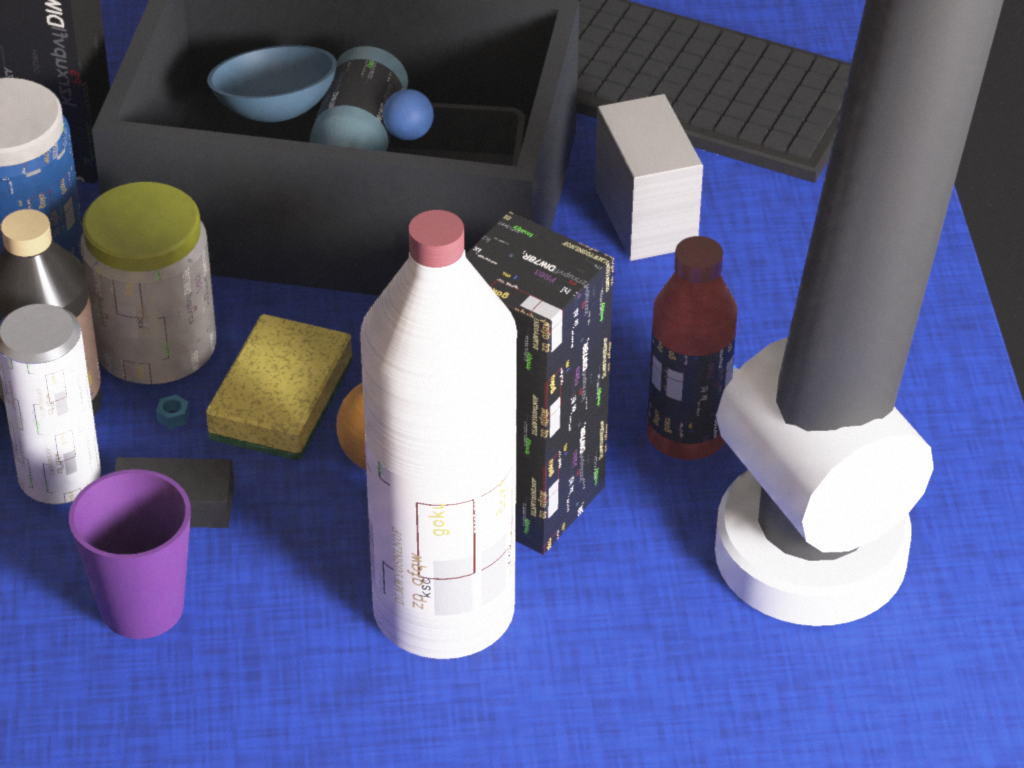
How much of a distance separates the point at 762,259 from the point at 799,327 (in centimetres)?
35.1

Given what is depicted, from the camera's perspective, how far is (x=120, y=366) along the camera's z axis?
1885 millimetres

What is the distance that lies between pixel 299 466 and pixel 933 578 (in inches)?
16.32

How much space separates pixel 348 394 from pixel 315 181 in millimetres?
163

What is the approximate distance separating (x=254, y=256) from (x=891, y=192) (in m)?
0.562

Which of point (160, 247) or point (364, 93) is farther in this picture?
point (364, 93)

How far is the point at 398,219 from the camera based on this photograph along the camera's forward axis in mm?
1909

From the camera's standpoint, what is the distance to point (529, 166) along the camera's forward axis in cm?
187.5

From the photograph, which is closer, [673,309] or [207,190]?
[673,309]

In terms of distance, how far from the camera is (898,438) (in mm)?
1662

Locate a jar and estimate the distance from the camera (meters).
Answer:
(148, 282), 1.826 meters

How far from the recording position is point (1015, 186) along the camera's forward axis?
3.185 m

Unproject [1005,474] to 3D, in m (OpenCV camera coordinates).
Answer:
(0.321, 0.059, 1.841)

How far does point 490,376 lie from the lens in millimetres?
1575

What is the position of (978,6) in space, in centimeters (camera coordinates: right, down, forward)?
(24.3, -19.7, 147.3)

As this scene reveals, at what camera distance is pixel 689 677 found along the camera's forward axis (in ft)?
5.638

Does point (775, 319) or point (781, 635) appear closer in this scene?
point (781, 635)

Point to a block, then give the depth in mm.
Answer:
(647,175), 1937 mm

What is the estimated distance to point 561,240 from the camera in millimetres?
1701
